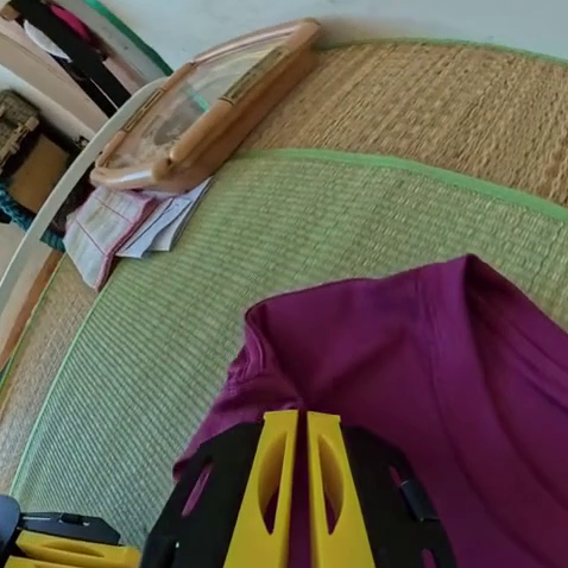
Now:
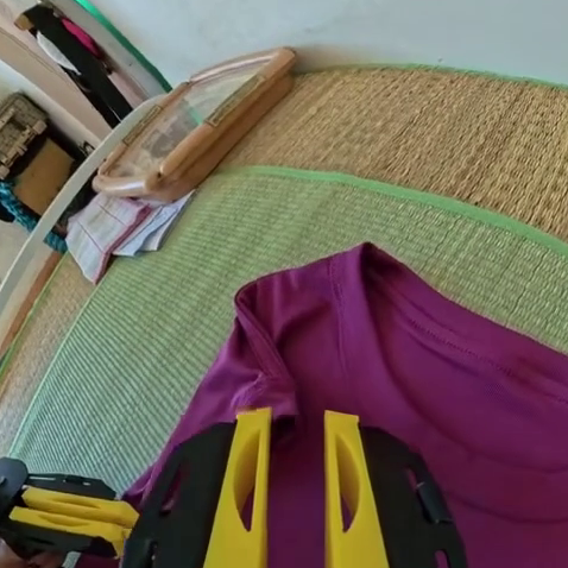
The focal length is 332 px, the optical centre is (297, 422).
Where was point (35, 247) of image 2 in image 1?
[30, 248]
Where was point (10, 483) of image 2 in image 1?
moved
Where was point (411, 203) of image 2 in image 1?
[501, 202]
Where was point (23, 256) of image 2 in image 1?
[18, 258]
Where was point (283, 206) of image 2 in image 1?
[331, 196]
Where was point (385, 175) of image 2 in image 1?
[459, 164]
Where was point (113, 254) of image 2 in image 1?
[117, 256]
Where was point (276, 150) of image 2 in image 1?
[310, 130]
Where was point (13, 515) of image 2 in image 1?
moved
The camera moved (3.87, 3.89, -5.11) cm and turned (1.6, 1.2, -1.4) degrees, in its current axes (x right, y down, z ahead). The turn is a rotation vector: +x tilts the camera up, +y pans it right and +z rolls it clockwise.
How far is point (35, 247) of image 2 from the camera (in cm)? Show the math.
In image 1: (30, 248)
Lens distortion: too large to triangulate
Depth ≈ 49.4 cm
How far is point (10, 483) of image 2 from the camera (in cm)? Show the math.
In image 1: it moved, so can't triangulate
Depth ≈ 20.8 cm
